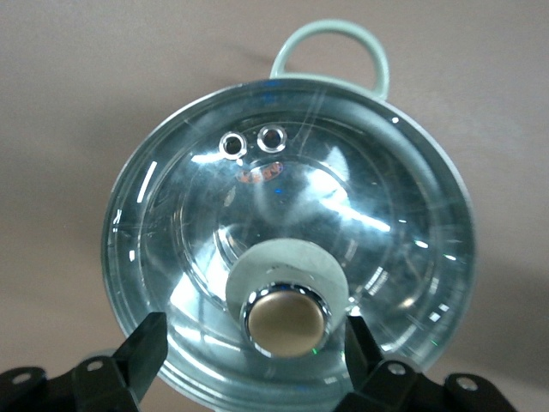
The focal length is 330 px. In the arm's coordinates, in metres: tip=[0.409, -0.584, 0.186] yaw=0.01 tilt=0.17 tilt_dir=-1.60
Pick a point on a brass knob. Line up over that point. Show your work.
Brass knob: at (286, 325)
Spot straight below the gripper: (256, 335)
Error right in the image ≈ 0.015 m
Error up in the image ≈ 0.012 m
Image right, in the arm's axes = (cos(yaw), sin(yaw)) = (cos(0.01), sin(0.01)) = (1.000, 0.010)
Image up, in the arm's axes = (-sin(yaw), cos(yaw)) = (-0.010, 1.000)
Move = error right × image right + error up × image up = 0.015 × (1.000, 0.010) + 0.012 × (-0.010, 1.000) = (0.015, 0.012) m
Target = tip + move = (0.409, -0.584) + (0.015, 0.012) = (0.424, -0.572) m
Distance to move = √(0.015² + 0.012²) = 0.019 m
Already lined up (within 0.02 m)? 0.019 < 0.02, so yes
